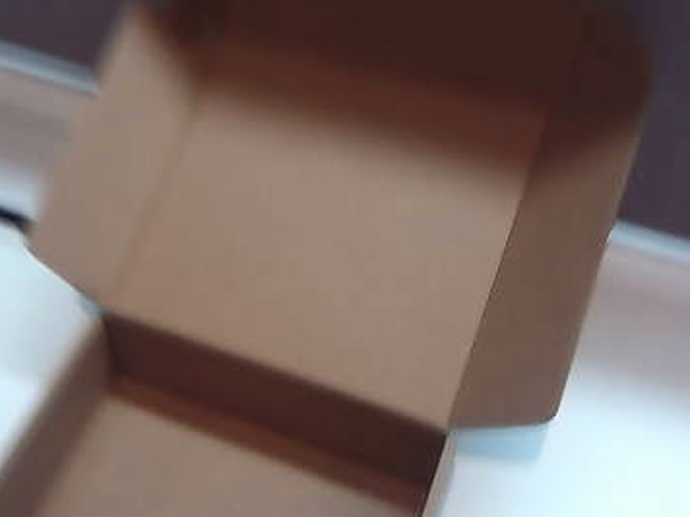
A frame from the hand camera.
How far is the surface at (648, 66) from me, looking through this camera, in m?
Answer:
Roughly 0.461 m.
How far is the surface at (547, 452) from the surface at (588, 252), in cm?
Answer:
Roughly 12.7 cm.
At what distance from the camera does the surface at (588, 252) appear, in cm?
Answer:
Roughly 43.2 cm.
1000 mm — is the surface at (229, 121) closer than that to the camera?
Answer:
Yes.
